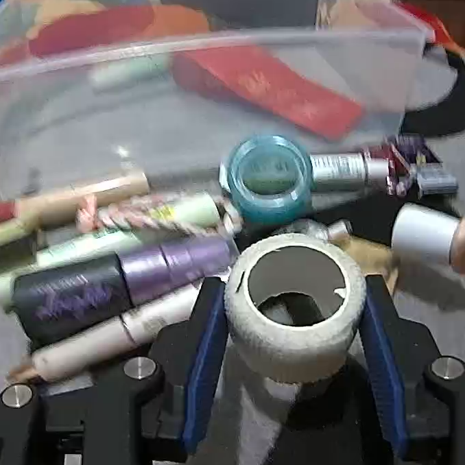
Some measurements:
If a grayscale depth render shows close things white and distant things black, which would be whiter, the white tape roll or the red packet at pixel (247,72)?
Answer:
The white tape roll
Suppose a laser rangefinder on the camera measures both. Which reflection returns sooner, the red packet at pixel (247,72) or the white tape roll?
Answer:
The white tape roll
